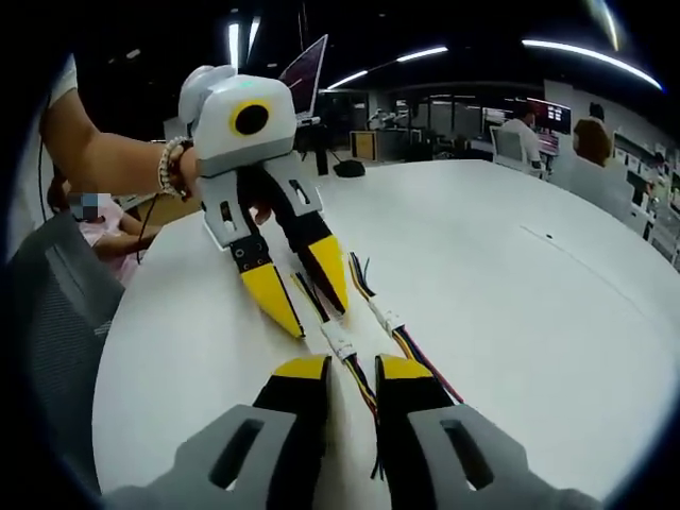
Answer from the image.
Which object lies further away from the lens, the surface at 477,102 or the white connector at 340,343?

surface at 477,102

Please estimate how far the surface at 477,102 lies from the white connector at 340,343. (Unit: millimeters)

5547

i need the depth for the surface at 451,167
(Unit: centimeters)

61.3

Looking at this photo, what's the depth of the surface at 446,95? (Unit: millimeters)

3746

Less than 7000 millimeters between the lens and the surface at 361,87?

yes

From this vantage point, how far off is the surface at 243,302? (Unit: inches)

7.1

